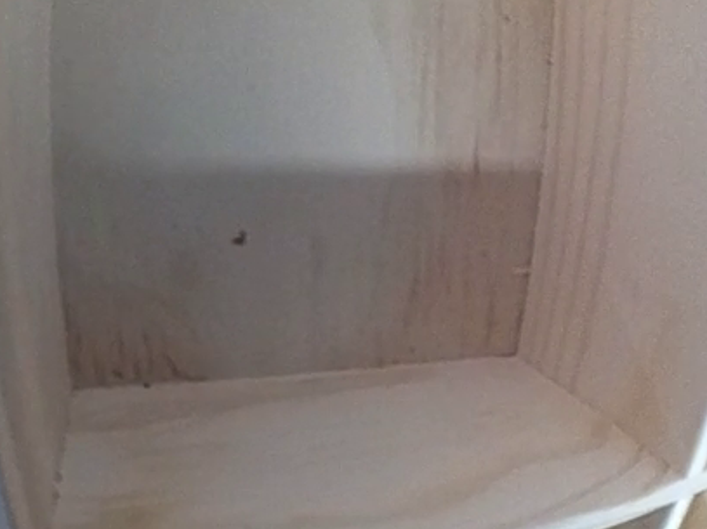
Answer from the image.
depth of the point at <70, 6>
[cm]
About 7.0 cm.

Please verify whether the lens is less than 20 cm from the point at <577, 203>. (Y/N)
Y

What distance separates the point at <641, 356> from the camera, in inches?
Close to 3.3 in.

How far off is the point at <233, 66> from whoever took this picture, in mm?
Estimated at 81 mm.

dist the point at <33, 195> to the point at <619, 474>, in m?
Looks like 0.086 m.

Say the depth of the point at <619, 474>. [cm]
About 7.4 cm.

